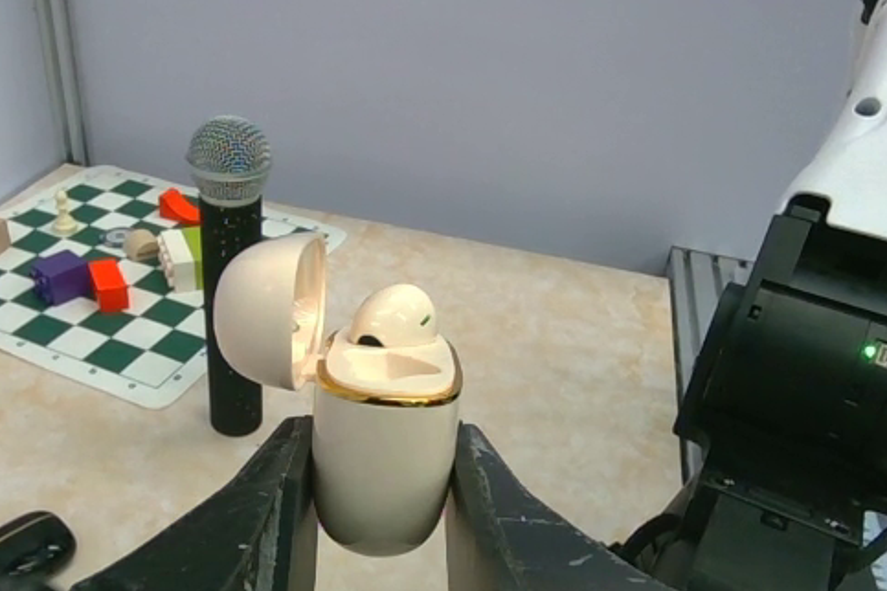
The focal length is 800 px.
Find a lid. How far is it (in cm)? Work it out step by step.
Pixel: (270, 290)
Opposite edges: (269, 241), (269, 386)
Size in the image = 386 − 241 = 145 px
True size ≈ 2.2 cm
Distance from the camera = focal length × true size / size in the image = 800 × 2.2 / 145 = 12.1 cm
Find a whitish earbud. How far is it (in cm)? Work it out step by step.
Pixel: (395, 318)
Opposite edges: (353, 320), (434, 312)
Size in the image = √((434 − 353)² + (320 − 312)²) = 81 px
True size ≈ 1.3 cm
Distance from the camera = focal length × true size / size in the image = 800 × 1.3 / 81 = 12.8 cm
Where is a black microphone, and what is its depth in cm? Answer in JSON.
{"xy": [226, 153], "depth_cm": 46.3}
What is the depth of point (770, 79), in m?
0.754
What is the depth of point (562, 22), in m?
0.772
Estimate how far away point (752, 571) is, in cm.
22.7
